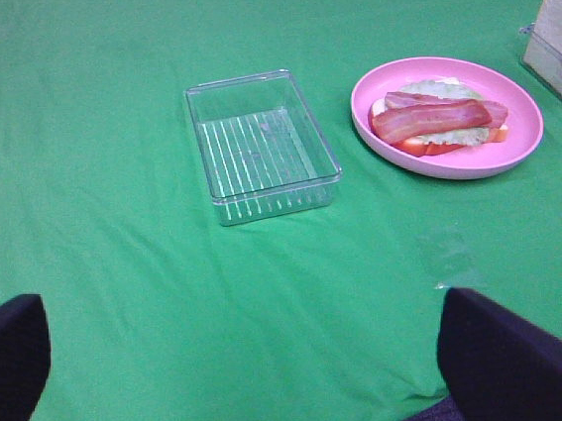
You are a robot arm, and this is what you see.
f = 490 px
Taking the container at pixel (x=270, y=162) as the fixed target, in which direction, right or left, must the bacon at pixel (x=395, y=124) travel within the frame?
left
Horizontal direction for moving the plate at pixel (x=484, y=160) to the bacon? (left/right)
left
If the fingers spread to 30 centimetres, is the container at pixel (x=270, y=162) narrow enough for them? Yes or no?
yes
